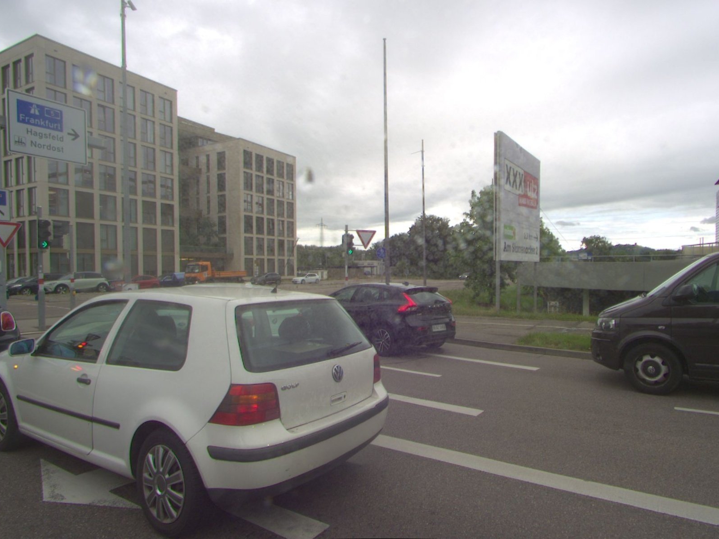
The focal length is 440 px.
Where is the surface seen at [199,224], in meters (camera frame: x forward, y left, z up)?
(74.21, 26.23, 7.04)

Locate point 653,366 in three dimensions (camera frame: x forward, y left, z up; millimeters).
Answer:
(5721, -3962, -1257)

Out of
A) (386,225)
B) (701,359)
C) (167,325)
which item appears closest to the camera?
(167,325)

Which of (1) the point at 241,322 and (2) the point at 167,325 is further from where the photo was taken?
(2) the point at 167,325

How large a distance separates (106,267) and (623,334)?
6197cm

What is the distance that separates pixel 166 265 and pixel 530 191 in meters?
57.2

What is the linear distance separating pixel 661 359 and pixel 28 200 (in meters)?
63.0

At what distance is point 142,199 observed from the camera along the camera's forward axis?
60363 millimetres

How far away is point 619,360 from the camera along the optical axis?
235 inches

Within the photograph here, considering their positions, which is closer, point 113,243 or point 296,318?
point 296,318

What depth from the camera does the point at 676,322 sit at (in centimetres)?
557

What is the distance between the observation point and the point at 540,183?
18639 millimetres

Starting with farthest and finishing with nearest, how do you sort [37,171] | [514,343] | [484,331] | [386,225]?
1. [37,171]
2. [386,225]
3. [484,331]
4. [514,343]

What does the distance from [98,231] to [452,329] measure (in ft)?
189

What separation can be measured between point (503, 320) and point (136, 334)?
11.8m

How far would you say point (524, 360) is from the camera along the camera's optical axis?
27.3ft

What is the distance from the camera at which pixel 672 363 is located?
5.57 meters

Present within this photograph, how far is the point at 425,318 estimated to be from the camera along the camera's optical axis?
8.60m

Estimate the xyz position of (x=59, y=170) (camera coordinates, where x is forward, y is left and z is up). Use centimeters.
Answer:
(5720, 3727, 1184)

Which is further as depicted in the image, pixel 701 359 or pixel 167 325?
pixel 701 359

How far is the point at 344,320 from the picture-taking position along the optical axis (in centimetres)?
350

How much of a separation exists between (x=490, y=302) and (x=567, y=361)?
23735mm

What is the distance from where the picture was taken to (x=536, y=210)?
59.9ft
